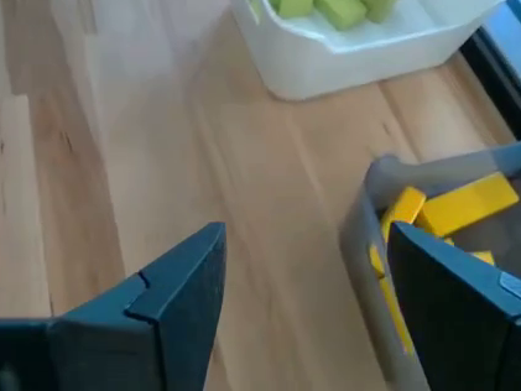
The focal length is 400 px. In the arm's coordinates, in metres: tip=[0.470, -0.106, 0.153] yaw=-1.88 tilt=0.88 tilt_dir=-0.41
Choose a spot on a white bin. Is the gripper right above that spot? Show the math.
White bin: at (317, 61)
Where the gripper would land: (260, 325)
Gap right in the picture ≈ 0.031 m
Gap up in the picture ≈ 0.164 m
Picture right, in the arm's axes = (cos(yaw), sin(yaw)) = (cos(-1.88), sin(-1.88)) = (-0.304, -0.953)
Picture up, in the arm's axes = (-sin(yaw), cos(yaw)) = (0.953, -0.304)
Move = gap right * picture right + gap up * picture up = 0.031 * (-0.304, -0.953) + 0.164 * (0.953, -0.304) = (0.147, -0.079) m
Target = tip + move = (0.470, -0.106) + (0.147, -0.079) = (0.617, -0.185) m
Length of the move = sqrt(0.147^2 + (-0.079)^2) = 0.167 m
Lined up (within 0.02 m)? 0.167 >= 0.02, so no
